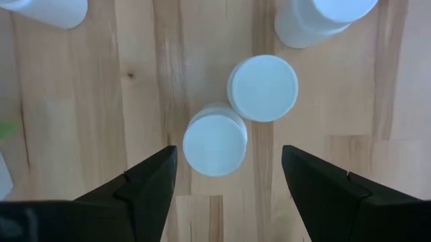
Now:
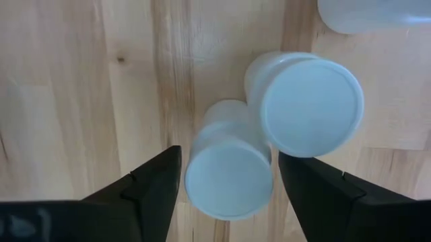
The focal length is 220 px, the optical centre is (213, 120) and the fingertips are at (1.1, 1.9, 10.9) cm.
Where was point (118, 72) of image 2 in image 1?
[128, 86]
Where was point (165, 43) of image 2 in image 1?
[164, 60]
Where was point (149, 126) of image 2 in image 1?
[152, 129]
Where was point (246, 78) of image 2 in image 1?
[227, 83]
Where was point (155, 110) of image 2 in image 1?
[157, 115]
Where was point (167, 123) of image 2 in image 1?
[167, 125]
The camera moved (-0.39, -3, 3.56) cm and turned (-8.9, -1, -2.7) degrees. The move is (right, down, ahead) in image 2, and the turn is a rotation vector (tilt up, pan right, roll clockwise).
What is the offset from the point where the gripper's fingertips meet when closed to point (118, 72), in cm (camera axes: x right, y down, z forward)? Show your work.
Same point in image 1: (128, 86)
Lens distortion: small
Without the rotation = (128, 86) rotated by (8.9, 1, 2.7) degrees = (132, 46)
Parallax in y = 46 - 72 = -26 px
Pixels from centre = 46 - 120 = -74 px
Depth = (focal length · move down - pixels from centre · move ahead) / parallax = (220 · (-3) - (-74) · 3.56) / (-26) = (-660 - (-263.44)) / (-26) = -396.56 / (-26) = 15.3 cm
Right of the camera = (x - centre x) · depth / focal length = (118 - 213) · 15.3 / 220 = -6.6 cm
Down from the camera = (y - centre y) · depth / focal length = (72 - 120) · 15.3 / 220 = -3.3 cm
Offset = (right, down, depth) - fingertips = (-6.6, -3.3, 15.3) - (1.1, 1.9, 10.9) = (-7.7, -5.2, 4.4) cm
Between the fingers? no
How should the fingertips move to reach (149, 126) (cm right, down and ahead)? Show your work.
Same point in image 1: (152, 129)
Lens distortion: small
Without the rotation = (152, 129) rotated by (8.9, 1, 2.7) degrees = (156, 92)
Parallax in y = 92 - 126 = -34 px
Pixels from centre = 92 - 120 = -28 px
Depth = (focal length · move down - pixels from centre · move ahead) / parallax = (220 · (-3) - (-28) · 3.56) / (-34) = (-660 - (-99.68)) / (-34) = -560.32 / (-34) = 16.5 cm
Right of the camera = (x - centre x) · depth / focal length = (149 - 213) · 16.5 / 220 = -4.8 cm
Down from the camera = (y - centre y) · depth / focal length = (126 - 120) · 16.5 / 220 = 0.5 cm
Offset = (right, down, depth) - fingertips = (-4.8, 0.5, 16.5) - (1.1, 1.9, 10.9) = (-5.9, -1.4, 5.6) cm
Between the fingers? no
